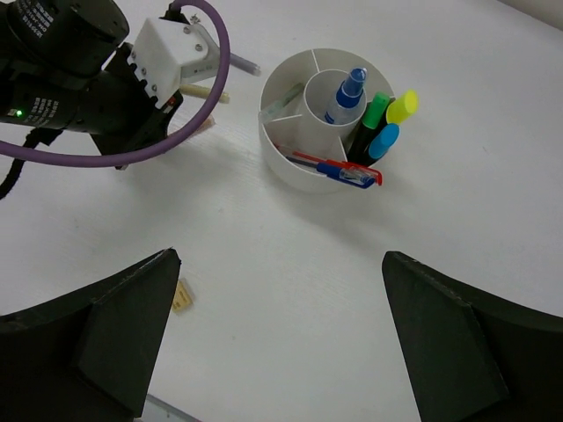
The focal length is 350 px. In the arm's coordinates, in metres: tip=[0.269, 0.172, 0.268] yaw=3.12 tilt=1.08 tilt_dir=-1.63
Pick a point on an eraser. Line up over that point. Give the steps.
Eraser: pixel (182, 296)
Going straight down, the gripper lands at: (265, 278)
Gap right in the image ≈ -0.093 m
Gap up in the image ≈ -0.022 m
Image right, in the arm's axes = (cos(yaw), sin(yaw)) = (cos(3.12), sin(3.12)) = (-1.000, 0.022)
Image up, in the arm's axes = (-sin(yaw), cos(yaw)) = (-0.022, -1.000)
Move = gap right · image right + gap up · image up = -0.093 · (-1.000, 0.022) + (-0.022) · (-0.022, -1.000) = (0.093, 0.020) m
Target = tip + move = (0.269, 0.172) + (0.093, 0.020) = (0.362, 0.192) m
Distance to move = √(0.093² + 0.020²) = 0.095 m
Already lined up (within 0.02 m)? 0.095 ≥ 0.02, so no
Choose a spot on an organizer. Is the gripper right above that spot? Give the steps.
Organizer: pixel (290, 167)
Going straight down, the gripper lands at: (265, 278)
Gap right in the image ≈ 0.023 m
Gap up in the image ≈ 0.109 m
Image right, in the arm's axes = (cos(yaw), sin(yaw)) = (cos(3.12), sin(3.12)) = (-1.000, 0.022)
Image up, in the arm's axes = (-sin(yaw), cos(yaw)) = (-0.022, -1.000)
Move = gap right · image right + gap up · image up = 0.023 · (-1.000, 0.022) + 0.109 · (-0.022, -1.000) = (-0.025, -0.108) m
Target = tip + move = (0.269, 0.172) + (-0.025, -0.108) = (0.244, 0.064) m
Distance to move = √((-0.025)² + (-0.108)²) = 0.111 m
Lined up (within 0.02 m)? 0.111 ≥ 0.02, so no
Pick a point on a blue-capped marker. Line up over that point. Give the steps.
Blue-capped marker: pixel (345, 95)
Going straight down, the gripper lands at: (265, 278)
Gap right in the image ≈ 0.070 m
Gap up in the image ≈ 0.162 m
Image right, in the arm's axes = (cos(yaw), sin(yaw)) = (cos(3.12), sin(3.12)) = (-1.000, 0.022)
Image up, in the arm's axes = (-sin(yaw), cos(yaw)) = (-0.022, -1.000)
Move = gap right · image right + gap up · image up = 0.070 · (-1.000, 0.022) + 0.162 · (-0.022, -1.000) = (-0.074, -0.160) m
Target = tip + move = (0.269, 0.172) + (-0.074, -0.160) = (0.195, 0.012) m
Distance to move = √((-0.074)² + (-0.160)²) = 0.176 m
Already lined up (within 0.02 m)? 0.176 ≥ 0.02, so no
